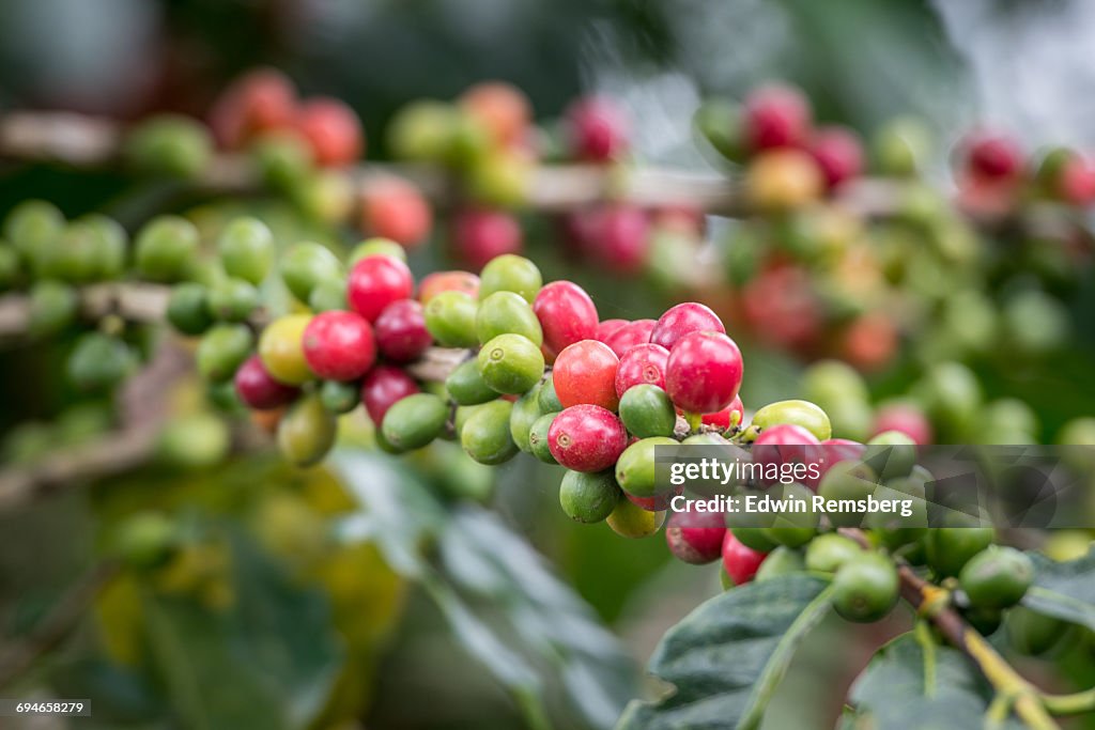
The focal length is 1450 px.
Question: Let's figure out how wide the green coffee cherry near (170, 146) is. Round it.
Answer: Approx. 1 cm

Question: Tell me the distance from the camera to the green coffee cherry near (170, 146). Round it.
Answer: Approx. 24 cm

Question: Estimate the real-world distance between the green coffee cherry near (170, 146) and the red coffee cherry near (253, 107). Round it.
Answer: Approx. 2 cm

